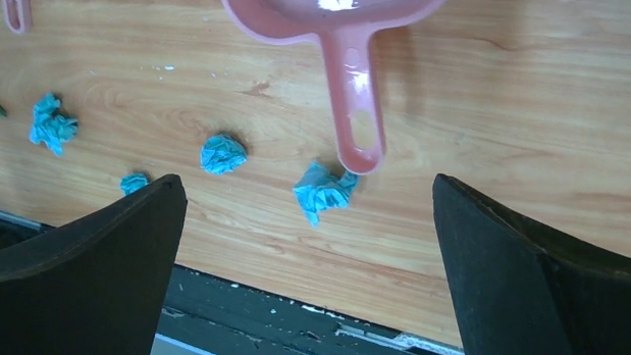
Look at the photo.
Hey, if someone wanted to slide the dustpan handle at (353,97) so it lines up with the gripper, would they push it right or left in the photo? Left.
Does a 20 centimeters forward stroke of the gripper leave the fingertips short of the dustpan handle? No.
